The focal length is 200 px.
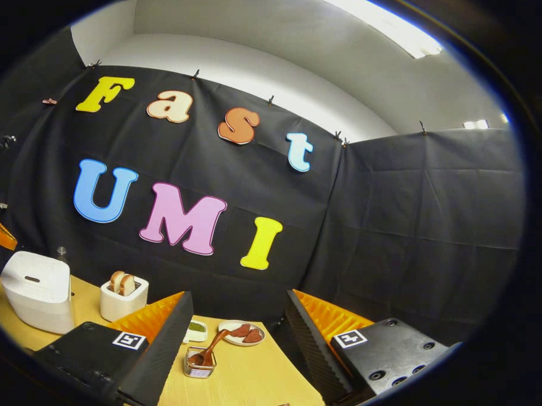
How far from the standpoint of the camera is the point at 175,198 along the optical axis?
81.3 centimetres

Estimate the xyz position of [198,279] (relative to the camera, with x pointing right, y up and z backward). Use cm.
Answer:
(-33.6, -42.5, -81.6)

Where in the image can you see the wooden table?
(250, 376)

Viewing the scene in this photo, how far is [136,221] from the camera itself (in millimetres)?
727

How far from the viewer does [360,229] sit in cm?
96.6

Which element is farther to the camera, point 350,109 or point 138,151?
point 350,109

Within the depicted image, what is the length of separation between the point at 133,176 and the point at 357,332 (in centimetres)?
97.8

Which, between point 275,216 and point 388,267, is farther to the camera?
point 275,216

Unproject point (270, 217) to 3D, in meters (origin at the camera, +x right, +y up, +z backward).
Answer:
(-0.003, -0.087, -1.005)

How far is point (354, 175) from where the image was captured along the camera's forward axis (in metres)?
1.151

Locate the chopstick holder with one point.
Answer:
[199,364]

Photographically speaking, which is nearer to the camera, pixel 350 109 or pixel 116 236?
pixel 116 236

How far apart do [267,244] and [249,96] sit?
3.404 feet

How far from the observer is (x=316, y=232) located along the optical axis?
3.688 feet

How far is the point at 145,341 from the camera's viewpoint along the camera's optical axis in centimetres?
5.3

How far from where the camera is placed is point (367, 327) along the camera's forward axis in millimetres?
70

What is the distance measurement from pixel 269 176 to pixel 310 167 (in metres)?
0.304

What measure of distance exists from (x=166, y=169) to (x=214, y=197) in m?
0.286

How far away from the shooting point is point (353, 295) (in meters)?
0.802
